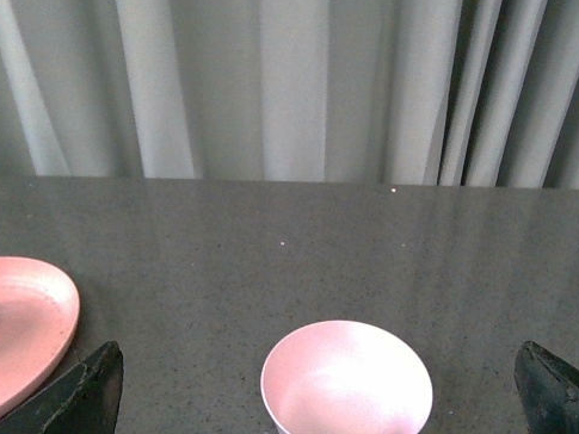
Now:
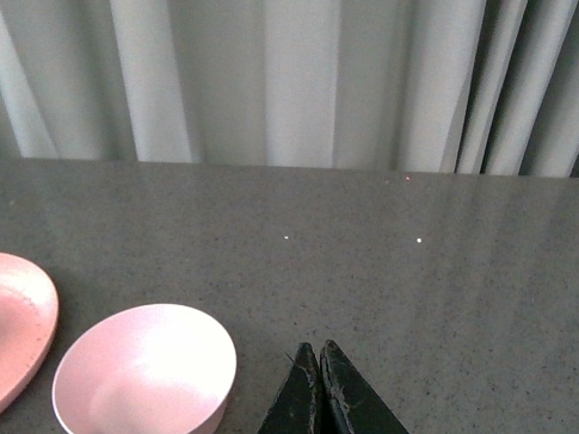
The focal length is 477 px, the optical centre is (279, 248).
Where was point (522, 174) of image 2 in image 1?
[498, 185]
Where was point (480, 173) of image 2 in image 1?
[460, 185]
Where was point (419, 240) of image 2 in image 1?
[403, 244]
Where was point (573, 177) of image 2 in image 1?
[545, 187]
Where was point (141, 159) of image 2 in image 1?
[147, 175]
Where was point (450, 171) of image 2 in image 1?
[433, 183]
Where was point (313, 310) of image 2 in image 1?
[307, 306]
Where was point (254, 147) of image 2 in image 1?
[252, 163]
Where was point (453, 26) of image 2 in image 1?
[429, 53]
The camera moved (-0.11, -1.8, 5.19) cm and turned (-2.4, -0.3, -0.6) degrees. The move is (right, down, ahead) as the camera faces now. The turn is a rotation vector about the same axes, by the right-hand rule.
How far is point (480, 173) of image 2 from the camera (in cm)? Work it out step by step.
Match in image 1: (460, 185)
Lens distortion: small
With the camera's turn undone = (460, 185) rotated by (2.4, 0.3, 0.6) degrees = (465, 166)
Parallax in x = 465 - 480 = -15 px
Pixels from centre = 465 - 279 = 186 px
Depth = (focal length · move right - pixels from centre · move ahead) / parallax = (477 · (-0.11) - 186 · 5.19) / (-15) = (-52.47 - 965.34) / (-15) = -1017.81 / (-15) = 67.9 cm
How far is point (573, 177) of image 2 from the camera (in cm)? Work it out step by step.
Match in image 1: (545, 187)
Lens distortion: small
With the camera's turn undone = (545, 187) rotated by (2.4, 0.3, 0.6) degrees = (551, 169)
Parallax in x = 551 - 573 = -22 px
Pixels from centre = 551 - 279 = 272 px
Depth = (focal length · move right - pixels from centre · move ahead) / parallax = (477 · (-0.11) - 272 · 5.19) / (-22) = (-52.47 - 1411.68) / (-22) = -1464.15 / (-22) = 66.6 cm
